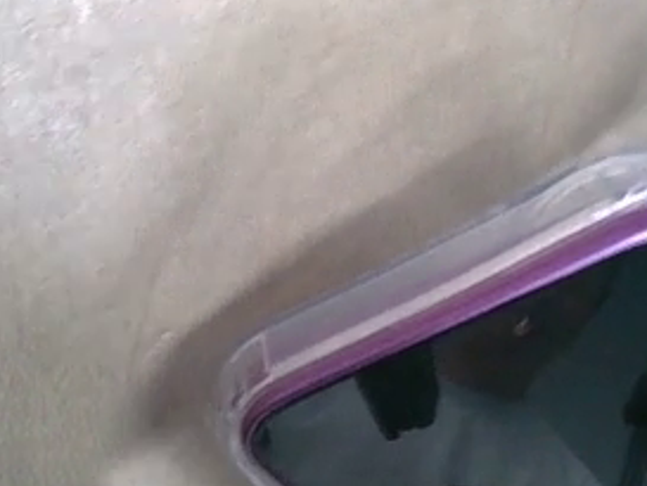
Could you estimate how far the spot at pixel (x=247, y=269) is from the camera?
about 0.156 m
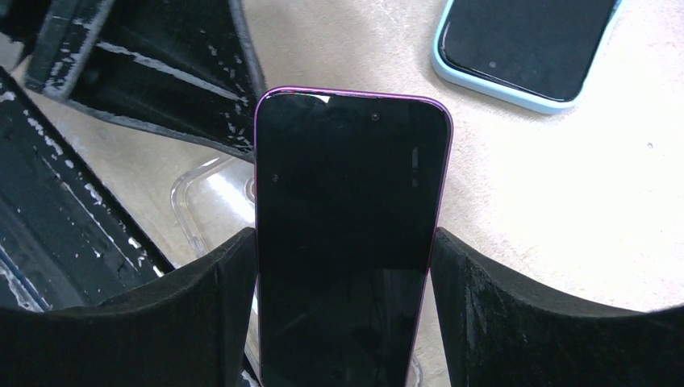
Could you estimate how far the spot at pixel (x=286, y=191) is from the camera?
about 0.133 m
